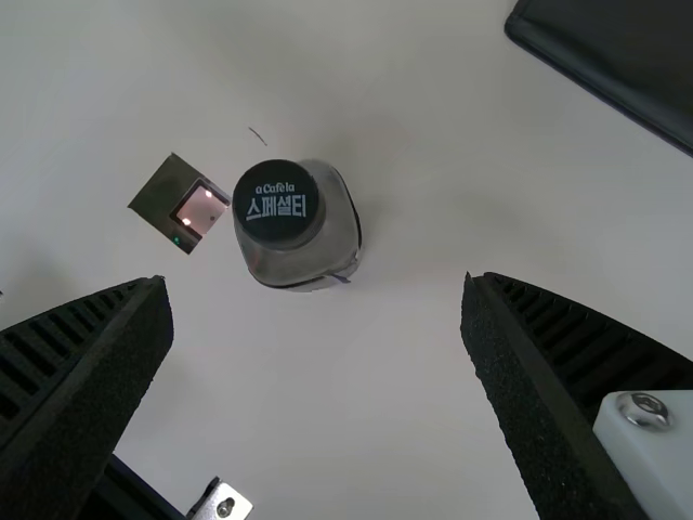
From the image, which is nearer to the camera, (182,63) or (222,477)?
(222,477)

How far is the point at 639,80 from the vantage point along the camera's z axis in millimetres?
323

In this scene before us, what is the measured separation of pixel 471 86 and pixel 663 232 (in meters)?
0.193

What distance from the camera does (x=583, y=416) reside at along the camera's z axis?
0.067m

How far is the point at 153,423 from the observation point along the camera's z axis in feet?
1.113

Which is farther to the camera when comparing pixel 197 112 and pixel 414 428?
pixel 197 112

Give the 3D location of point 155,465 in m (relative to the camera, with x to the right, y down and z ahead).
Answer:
(-0.153, 0.164, 0.335)

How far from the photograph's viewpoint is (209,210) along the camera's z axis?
35.8 centimetres

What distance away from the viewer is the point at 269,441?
332 millimetres

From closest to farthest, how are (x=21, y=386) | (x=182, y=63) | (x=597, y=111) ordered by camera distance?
(x=21, y=386) → (x=597, y=111) → (x=182, y=63)

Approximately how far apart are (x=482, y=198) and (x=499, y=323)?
27.1 centimetres

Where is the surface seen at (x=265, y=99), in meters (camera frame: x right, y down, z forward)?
(-0.070, -0.138, 0.365)

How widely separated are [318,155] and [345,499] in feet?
0.901

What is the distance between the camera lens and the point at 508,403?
0.086m

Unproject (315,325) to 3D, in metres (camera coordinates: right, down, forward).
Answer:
(-0.025, 0.053, 0.341)

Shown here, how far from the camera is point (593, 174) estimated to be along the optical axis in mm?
342

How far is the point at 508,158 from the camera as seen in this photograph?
34.8cm

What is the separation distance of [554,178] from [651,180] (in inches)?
3.01

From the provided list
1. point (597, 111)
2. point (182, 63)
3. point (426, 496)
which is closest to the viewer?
point (426, 496)

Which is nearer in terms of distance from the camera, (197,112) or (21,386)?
(21,386)

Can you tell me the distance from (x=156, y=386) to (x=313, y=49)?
1.026 feet

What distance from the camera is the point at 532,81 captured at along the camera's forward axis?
0.354m

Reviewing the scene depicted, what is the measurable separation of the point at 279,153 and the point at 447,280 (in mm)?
174
